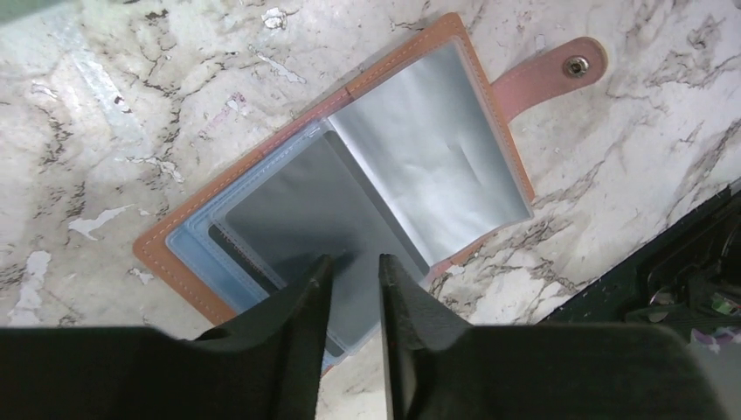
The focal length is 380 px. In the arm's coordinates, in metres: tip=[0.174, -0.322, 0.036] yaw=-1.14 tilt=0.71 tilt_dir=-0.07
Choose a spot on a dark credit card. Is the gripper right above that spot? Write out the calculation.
Dark credit card: pixel (298, 220)
Spot straight below the gripper: (344, 250)
Error right in the image ≈ -0.018 m
Error up in the image ≈ 0.016 m
Image right, in the arm's axes = (cos(yaw), sin(yaw)) = (cos(-1.14), sin(-1.14)) = (0.418, -0.909)
Image up, in the arm's axes = (-sin(yaw), cos(yaw)) = (0.909, 0.418)
Move = error right × image right + error up × image up = -0.018 × (0.418, -0.909) + 0.016 × (0.909, 0.418) = (0.007, 0.023) m
Target = tip + move = (0.174, -0.322) + (0.007, 0.023) = (0.181, -0.299) m
Length of the move = √(0.007² + 0.023²) = 0.024 m
Lined up (within 0.02 m)? 0.024 ≥ 0.02, so no
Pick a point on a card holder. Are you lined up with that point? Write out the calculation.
Card holder: pixel (428, 149)
Spot straight below the gripper: (344, 250)
Error right in the image ≈ 0.038 m
Error up in the image ≈ 0.042 m
Image right, in the arm's axes = (cos(yaw), sin(yaw)) = (cos(-1.14), sin(-1.14)) = (0.418, -0.909)
Image up, in the arm's axes = (-sin(yaw), cos(yaw)) = (0.909, 0.418)
Move = error right × image right + error up × image up = 0.038 × (0.418, -0.909) + 0.042 × (0.909, 0.418) = (0.054, -0.017) m
Target = tip + move = (0.174, -0.322) + (0.054, -0.017) = (0.228, -0.339) m
Length of the move = √(0.054² + (-0.017)²) = 0.057 m
Lined up (within 0.02 m)? 0.057 ≥ 0.02, so no
